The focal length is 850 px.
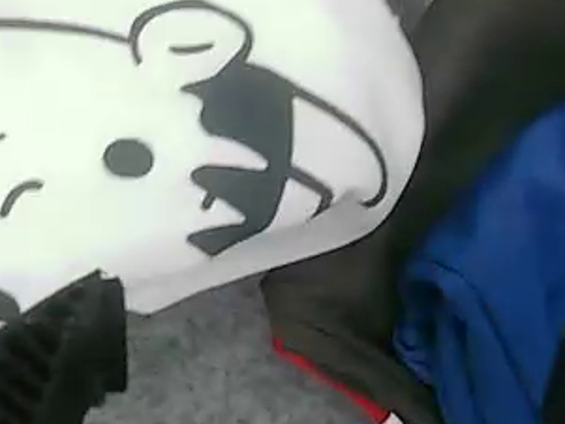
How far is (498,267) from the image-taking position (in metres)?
0.216

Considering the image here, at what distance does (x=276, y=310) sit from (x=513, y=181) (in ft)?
0.224

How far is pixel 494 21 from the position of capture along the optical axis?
0.238 m

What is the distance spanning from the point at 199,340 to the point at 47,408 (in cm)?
16.9

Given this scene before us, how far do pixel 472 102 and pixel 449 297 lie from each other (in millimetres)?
57

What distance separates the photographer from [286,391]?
0.920 feet

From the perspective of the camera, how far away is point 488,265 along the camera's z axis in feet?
0.706

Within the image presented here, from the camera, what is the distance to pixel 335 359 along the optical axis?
231mm

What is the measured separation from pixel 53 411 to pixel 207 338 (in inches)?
6.56

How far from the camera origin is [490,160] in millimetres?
240

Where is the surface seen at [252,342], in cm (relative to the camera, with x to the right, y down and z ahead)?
(-1.0, 4.1, 27.3)

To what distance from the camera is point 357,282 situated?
0.753ft

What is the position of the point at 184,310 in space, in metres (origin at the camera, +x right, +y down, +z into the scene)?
(-0.030, 0.031, 0.265)

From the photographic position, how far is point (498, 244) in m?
0.218

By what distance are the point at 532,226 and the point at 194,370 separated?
11.1 centimetres

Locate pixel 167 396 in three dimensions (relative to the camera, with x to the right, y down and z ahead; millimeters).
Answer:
(-36, 59, 270)

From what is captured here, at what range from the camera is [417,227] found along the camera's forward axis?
235 mm
